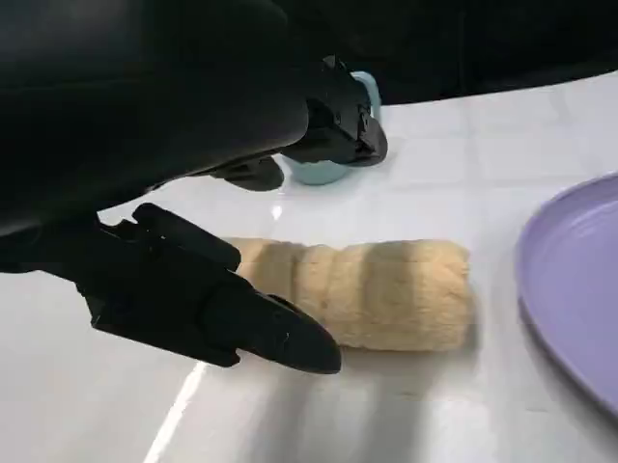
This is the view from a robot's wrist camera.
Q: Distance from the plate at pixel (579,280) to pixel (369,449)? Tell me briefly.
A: A straight line from pixel (369,449) to the plate at pixel (579,280) would be 151 millimeters long.
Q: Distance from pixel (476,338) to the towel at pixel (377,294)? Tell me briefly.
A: A straight line from the towel at pixel (377,294) to pixel (476,338) would be 69 millimeters long.
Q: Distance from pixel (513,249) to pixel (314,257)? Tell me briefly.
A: A straight line from pixel (314,257) to pixel (513,249) would be 138 millimeters long.
